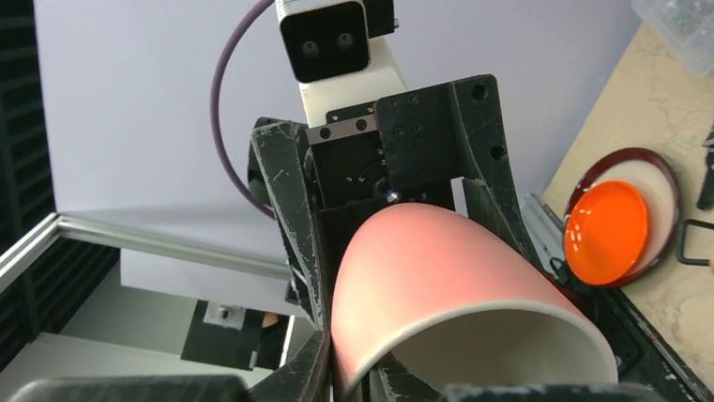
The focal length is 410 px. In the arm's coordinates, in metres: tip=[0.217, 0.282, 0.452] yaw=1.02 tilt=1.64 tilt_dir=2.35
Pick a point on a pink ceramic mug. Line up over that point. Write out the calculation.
Pink ceramic mug: at (446, 302)
Where the gripper would land: (503, 363)
Gap right in the image ≈ 0.040 m (measured parallel to the ground, though from here the point appears left of the landing spot)
Gap up in the image ≈ -0.027 m (measured parallel to the ground, though from here the point appears above the landing spot)
Image right, in the arm's axes = (cos(yaw), sin(yaw)) = (cos(1.02), sin(1.02)) = (0.523, 0.852)
Image up, in the arm's axes = (-sin(yaw), cos(yaw)) = (-0.852, 0.523)
Move = gap right × image right + gap up × image up = 0.040 × (0.523, 0.852) + (-0.027) × (-0.852, 0.523) = (0.044, 0.020) m
Target = tip + move = (0.217, 0.282) + (0.044, 0.020) = (0.261, 0.302) m
Length of the move = √(0.044² + 0.020²) = 0.048 m
Already lined up (within 0.02 m)? 0.048 ≥ 0.02, so no
